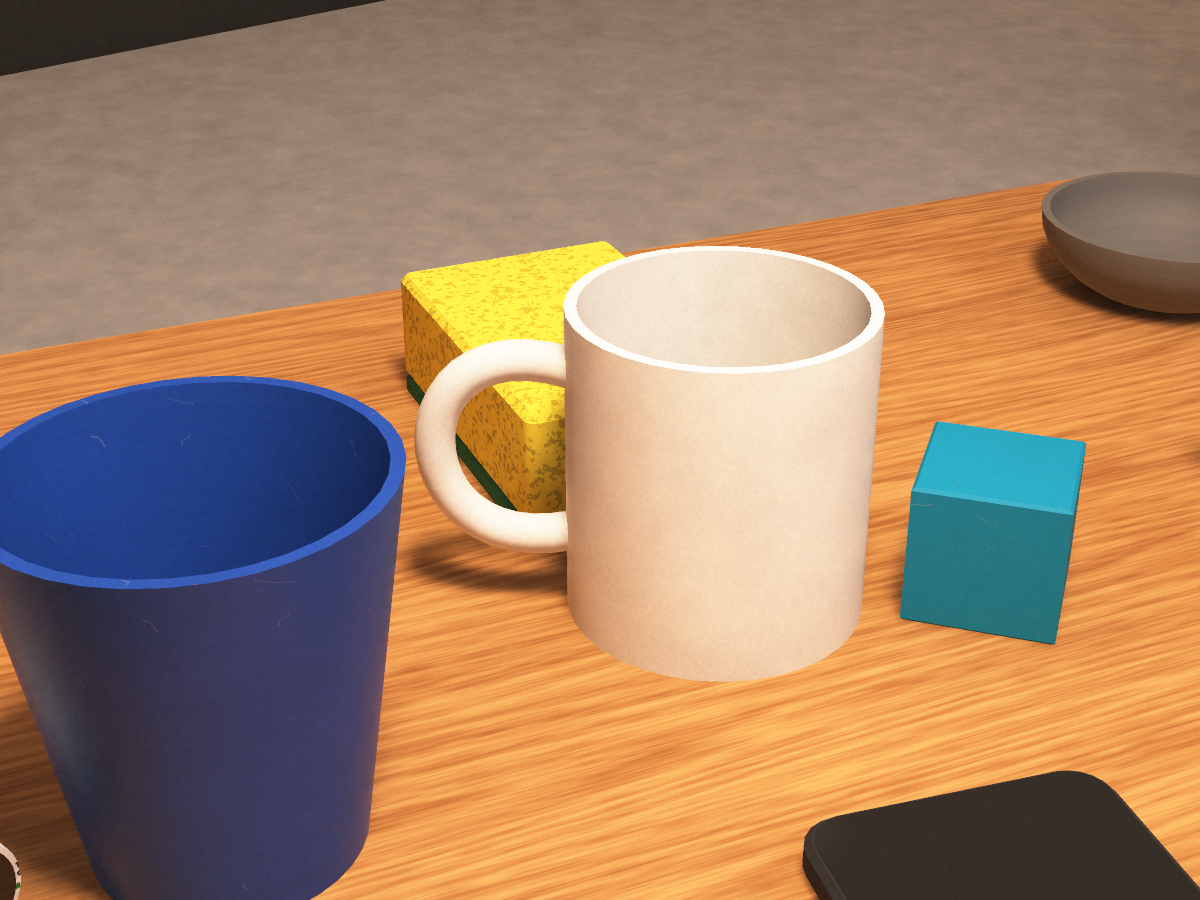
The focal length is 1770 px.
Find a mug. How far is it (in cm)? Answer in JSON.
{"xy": [693, 458], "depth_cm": 39.2}
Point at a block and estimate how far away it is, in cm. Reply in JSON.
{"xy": [992, 531], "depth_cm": 42.3}
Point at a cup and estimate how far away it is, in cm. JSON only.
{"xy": [213, 671], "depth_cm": 30.8}
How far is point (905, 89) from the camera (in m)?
2.946
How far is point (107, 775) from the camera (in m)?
0.325
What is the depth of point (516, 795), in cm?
38.2
